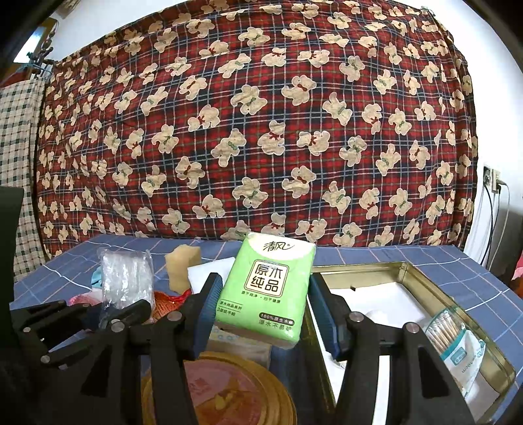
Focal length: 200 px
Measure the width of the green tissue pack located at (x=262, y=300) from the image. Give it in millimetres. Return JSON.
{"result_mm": 46}

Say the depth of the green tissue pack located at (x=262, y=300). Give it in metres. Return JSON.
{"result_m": 0.101}

